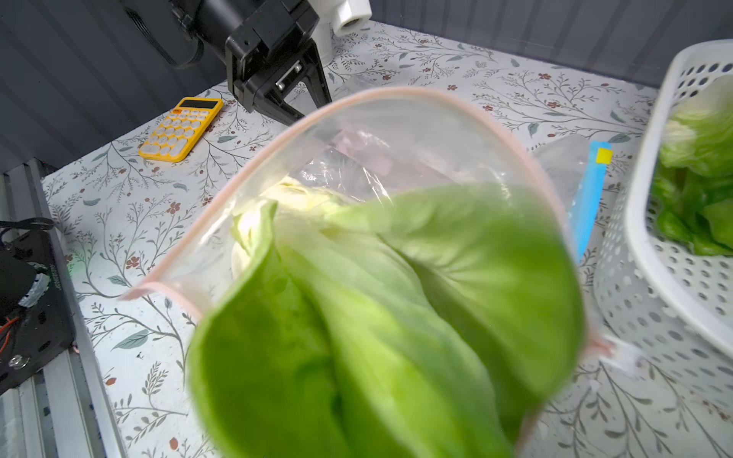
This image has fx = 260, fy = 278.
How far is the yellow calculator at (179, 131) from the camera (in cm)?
44.9
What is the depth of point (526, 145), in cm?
34.0
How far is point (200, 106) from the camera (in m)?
0.448
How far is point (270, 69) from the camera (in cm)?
17.8
